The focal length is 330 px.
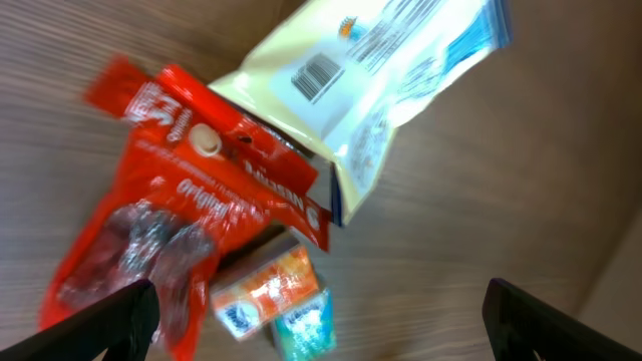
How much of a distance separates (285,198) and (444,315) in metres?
0.359

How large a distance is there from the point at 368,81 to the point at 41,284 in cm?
22.1

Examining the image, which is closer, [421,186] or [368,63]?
[368,63]

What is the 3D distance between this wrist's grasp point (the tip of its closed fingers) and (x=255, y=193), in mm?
99

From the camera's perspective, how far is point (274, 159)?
0.670ft

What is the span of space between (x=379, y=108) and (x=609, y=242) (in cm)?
81.6

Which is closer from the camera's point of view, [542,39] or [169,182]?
[169,182]

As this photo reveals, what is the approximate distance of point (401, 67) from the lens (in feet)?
0.677

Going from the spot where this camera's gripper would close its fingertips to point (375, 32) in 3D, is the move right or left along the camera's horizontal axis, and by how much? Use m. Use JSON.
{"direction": "right", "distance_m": 0.033}

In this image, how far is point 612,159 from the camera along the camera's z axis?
0.556 m

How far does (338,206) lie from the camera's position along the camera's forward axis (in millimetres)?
216

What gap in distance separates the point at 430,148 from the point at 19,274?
311 mm

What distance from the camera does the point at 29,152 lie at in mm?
161

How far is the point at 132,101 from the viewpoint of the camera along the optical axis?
0.149m

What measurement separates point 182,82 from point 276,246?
12.8 centimetres

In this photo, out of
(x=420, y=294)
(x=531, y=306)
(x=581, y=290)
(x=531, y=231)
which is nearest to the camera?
(x=531, y=306)

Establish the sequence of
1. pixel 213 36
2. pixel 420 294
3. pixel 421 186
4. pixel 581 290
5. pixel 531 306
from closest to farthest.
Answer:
pixel 531 306
pixel 213 36
pixel 421 186
pixel 420 294
pixel 581 290

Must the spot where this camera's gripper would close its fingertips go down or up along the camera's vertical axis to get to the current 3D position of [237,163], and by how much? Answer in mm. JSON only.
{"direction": "up", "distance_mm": 43}

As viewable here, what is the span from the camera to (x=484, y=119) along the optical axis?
335 mm

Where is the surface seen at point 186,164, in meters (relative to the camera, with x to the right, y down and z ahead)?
(-0.069, -0.008, 0.166)

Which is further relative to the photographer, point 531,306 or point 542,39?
point 542,39

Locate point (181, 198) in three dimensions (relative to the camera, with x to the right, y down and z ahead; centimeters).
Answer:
(-7.1, 0.8, 16.5)

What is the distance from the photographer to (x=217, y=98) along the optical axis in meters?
0.170

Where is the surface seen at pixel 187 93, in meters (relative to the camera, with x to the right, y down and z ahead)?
(-0.067, -0.044, 0.163)

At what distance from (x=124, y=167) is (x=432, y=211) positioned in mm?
287

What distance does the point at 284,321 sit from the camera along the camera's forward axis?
0.832ft

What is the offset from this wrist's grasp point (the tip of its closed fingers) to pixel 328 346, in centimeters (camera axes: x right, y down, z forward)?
(0.7, 11.4, 19.5)
